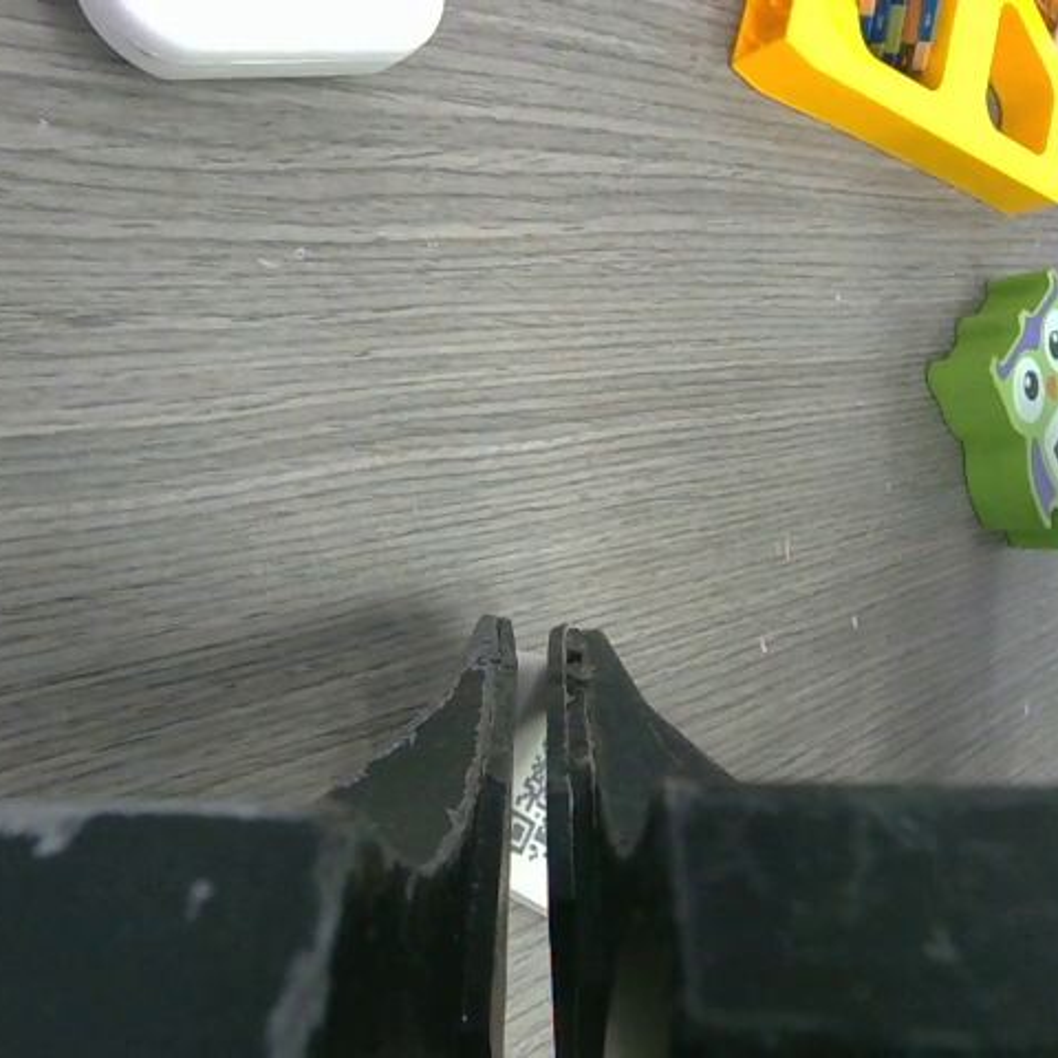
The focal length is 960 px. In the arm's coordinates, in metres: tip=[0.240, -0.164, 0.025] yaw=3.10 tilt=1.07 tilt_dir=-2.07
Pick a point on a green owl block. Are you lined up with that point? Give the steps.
Green owl block: pixel (1026, 408)
Spot straight below the gripper: (476, 640)
Error right in the picture ≈ 0.158 m
Error up in the picture ≈ 0.054 m
Picture right, in the arm's axes = (cos(yaw), sin(yaw)) = (cos(3.10), sin(3.10)) = (-0.999, 0.042)
Picture up, in the arm's axes = (-sin(yaw), cos(yaw)) = (-0.042, -0.999)
Move = error right × picture right + error up × picture up = 0.158 × (-0.999, 0.042) + 0.054 × (-0.042, -0.999) = (-0.160, -0.047) m
New position = tip + move = (0.240, -0.164) + (-0.160, -0.047) = (0.080, -0.211) m
Distance to move = √((-0.160)² + (-0.047)²) = 0.167 m
Lined up (within 0.02 m)? 0.167 ≥ 0.02, so no
